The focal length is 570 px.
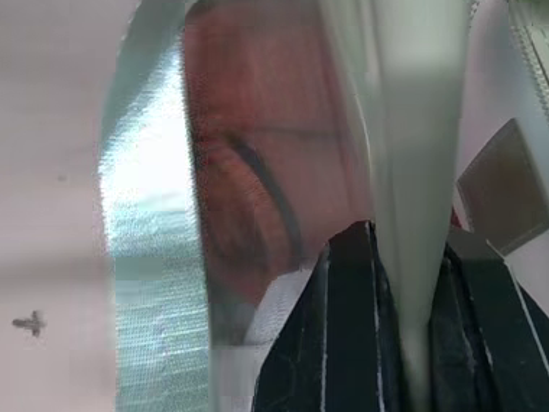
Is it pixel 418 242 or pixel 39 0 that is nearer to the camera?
pixel 418 242

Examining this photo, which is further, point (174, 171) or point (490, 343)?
point (174, 171)

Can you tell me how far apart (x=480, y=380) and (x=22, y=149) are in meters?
0.186

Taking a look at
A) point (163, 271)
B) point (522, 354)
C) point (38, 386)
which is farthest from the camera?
point (38, 386)

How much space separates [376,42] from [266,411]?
0.045m

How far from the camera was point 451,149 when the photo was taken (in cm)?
6.9

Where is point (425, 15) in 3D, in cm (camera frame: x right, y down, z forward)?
(1.9, -2.4, 6.9)

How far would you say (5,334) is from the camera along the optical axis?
18.4cm

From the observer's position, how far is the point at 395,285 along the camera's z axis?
6.9 cm

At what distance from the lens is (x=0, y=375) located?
0.588 feet

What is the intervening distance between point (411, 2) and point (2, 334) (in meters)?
0.165

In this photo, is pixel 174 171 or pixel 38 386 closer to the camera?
pixel 174 171

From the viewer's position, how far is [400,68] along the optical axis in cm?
6.8

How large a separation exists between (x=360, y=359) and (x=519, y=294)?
0.84 inches

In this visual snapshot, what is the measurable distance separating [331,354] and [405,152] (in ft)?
0.083

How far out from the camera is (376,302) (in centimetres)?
6.7

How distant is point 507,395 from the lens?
0.057 meters

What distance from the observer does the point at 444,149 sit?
69 millimetres

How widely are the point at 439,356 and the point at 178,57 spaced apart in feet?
0.267

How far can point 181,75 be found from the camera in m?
0.118

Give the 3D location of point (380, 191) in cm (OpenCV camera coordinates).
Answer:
(1.3, -0.2, 7.0)

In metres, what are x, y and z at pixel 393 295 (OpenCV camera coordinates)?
(0.015, 0.011, 0.069)

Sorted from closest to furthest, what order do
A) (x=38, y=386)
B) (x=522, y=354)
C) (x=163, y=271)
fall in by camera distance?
(x=522, y=354)
(x=163, y=271)
(x=38, y=386)
